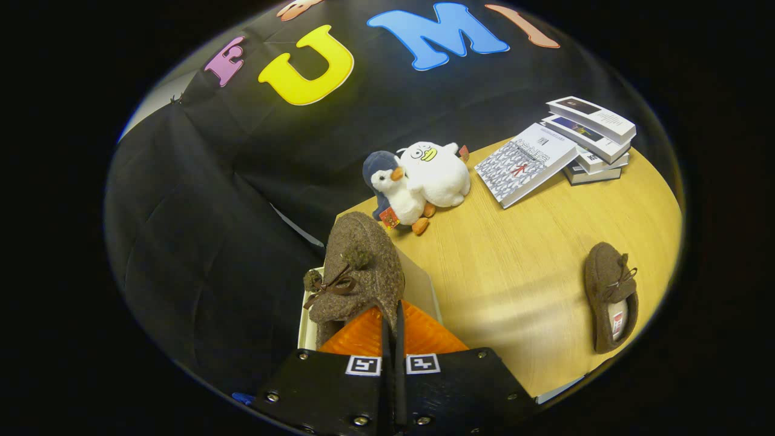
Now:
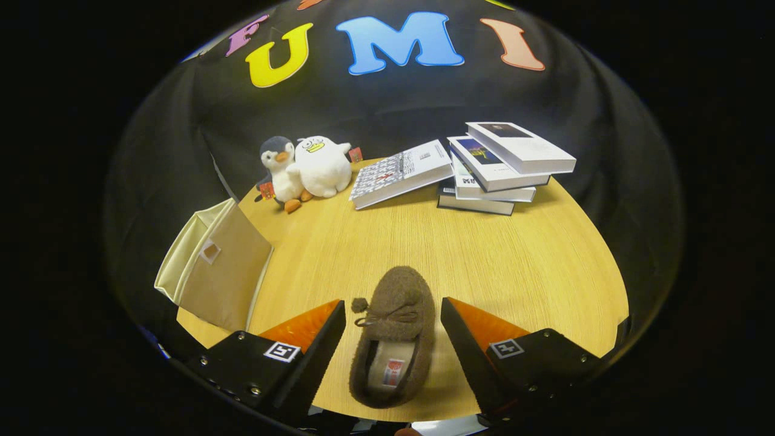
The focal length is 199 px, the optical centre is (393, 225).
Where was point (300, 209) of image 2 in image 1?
[430, 226]
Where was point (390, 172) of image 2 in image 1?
[523, 163]
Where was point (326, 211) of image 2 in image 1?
[467, 220]
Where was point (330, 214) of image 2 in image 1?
[475, 220]
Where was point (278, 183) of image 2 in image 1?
[399, 206]
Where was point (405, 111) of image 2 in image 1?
[488, 100]
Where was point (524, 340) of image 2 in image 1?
on the gripper
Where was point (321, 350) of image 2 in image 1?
on the gripper
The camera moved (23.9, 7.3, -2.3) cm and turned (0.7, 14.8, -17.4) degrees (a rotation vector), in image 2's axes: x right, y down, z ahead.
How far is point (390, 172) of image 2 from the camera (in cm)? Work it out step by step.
Same point in image 1: (523, 163)
Lens distortion: too large to triangulate
Depth ≈ 45.7 cm
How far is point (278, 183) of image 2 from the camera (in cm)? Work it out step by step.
Same point in image 1: (399, 206)
Lens distortion: too large to triangulate
Depth ≈ 48.3 cm
